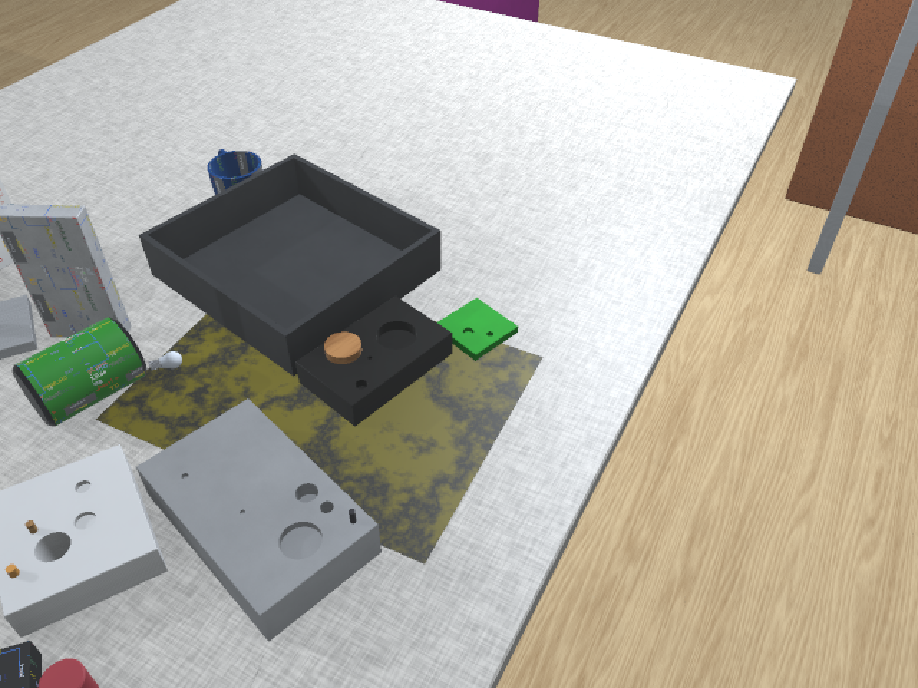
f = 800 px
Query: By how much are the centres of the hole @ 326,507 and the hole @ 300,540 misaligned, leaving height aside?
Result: 0.04 m
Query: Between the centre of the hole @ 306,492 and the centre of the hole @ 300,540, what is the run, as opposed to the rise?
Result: 0.05 m
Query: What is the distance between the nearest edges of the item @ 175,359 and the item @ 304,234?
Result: 0.07 m
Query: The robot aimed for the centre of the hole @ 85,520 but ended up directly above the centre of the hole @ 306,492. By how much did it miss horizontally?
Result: 0.20 m
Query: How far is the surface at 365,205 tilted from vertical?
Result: 1 deg
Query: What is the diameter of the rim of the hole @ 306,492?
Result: 0.02 m
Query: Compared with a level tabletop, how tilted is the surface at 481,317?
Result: 0 deg
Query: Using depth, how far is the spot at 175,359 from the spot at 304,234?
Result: 0.27 m
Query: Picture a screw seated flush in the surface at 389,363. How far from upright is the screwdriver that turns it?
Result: 0 deg
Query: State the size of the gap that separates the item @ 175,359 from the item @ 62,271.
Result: 0.06 m
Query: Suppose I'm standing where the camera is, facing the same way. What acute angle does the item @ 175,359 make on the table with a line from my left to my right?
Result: 23 deg
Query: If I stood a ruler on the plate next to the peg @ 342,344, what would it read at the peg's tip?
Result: 0.01 m
